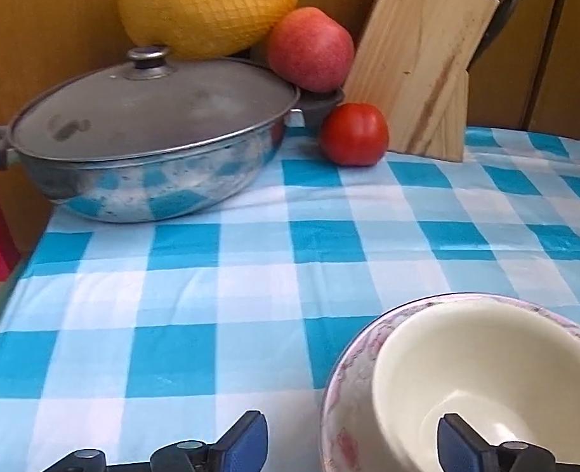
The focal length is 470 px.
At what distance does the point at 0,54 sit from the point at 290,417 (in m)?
0.562

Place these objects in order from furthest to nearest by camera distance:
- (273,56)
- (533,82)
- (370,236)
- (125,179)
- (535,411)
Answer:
1. (533,82)
2. (273,56)
3. (370,236)
4. (125,179)
5. (535,411)

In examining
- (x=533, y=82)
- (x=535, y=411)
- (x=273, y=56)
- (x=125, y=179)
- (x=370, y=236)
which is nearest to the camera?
(x=535, y=411)

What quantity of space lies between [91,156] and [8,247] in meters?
0.596

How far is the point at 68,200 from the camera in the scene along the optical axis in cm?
34.3

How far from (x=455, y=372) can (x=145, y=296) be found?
0.212 m

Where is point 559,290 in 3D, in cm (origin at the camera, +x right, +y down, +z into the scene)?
(21.5, 3.8, 33.6)

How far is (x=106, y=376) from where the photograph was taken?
0.261m

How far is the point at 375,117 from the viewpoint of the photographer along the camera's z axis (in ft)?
1.481

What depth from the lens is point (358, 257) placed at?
357 millimetres

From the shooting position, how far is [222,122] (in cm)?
34.5

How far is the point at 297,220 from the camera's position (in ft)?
1.300

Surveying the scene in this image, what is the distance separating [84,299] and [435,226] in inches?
11.41

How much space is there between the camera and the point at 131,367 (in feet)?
0.879

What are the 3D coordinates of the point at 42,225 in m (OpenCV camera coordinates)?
(-0.385, -0.030, 0.667)

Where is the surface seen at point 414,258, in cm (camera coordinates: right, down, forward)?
(9.6, 1.7, 35.9)

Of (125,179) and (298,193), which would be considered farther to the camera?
(298,193)

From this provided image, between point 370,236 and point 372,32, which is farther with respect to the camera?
point 372,32

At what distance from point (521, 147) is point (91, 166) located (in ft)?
1.652

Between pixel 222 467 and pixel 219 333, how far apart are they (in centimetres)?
19.9

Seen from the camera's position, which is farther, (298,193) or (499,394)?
(298,193)

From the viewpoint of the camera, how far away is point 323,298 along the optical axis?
1.051ft

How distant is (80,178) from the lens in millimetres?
321
